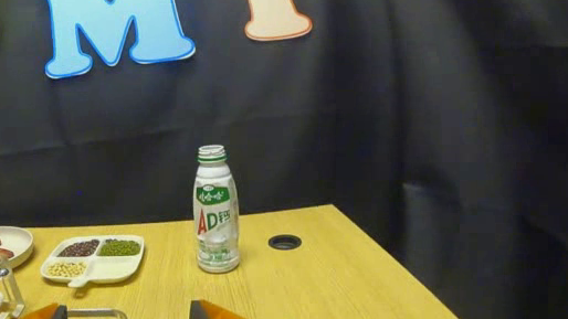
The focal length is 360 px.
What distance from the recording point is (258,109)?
795 mm

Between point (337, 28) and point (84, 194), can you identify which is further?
point (337, 28)

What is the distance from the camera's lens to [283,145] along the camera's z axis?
0.822m

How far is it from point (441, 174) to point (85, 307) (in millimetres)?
740

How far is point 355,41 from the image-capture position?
2.714 feet

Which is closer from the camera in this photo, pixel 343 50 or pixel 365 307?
pixel 365 307

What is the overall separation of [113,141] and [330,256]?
522 millimetres

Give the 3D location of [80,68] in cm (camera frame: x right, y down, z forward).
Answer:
(-42.2, -23.4, 66.7)

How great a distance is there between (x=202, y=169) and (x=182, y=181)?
0.336 metres

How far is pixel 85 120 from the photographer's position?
0.688 m

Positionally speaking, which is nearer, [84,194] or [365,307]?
[365,307]

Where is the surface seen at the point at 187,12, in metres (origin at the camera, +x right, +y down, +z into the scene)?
(-0.187, -0.375, 0.725)

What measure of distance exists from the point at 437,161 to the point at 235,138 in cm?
46.5

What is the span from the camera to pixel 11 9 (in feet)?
1.921

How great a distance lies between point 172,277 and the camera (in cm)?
47.0

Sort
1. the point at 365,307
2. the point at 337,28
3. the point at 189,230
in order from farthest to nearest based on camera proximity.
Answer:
the point at 337,28
the point at 189,230
the point at 365,307

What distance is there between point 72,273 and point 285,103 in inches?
23.17

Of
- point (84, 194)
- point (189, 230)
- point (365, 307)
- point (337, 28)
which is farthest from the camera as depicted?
point (337, 28)

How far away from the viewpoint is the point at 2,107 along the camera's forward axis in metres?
0.613

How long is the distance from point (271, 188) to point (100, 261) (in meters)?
0.444

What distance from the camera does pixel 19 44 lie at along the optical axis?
1.992 feet

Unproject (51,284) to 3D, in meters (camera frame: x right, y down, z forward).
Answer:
(-0.314, 0.211, 0.407)

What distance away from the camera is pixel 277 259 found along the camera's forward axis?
537mm
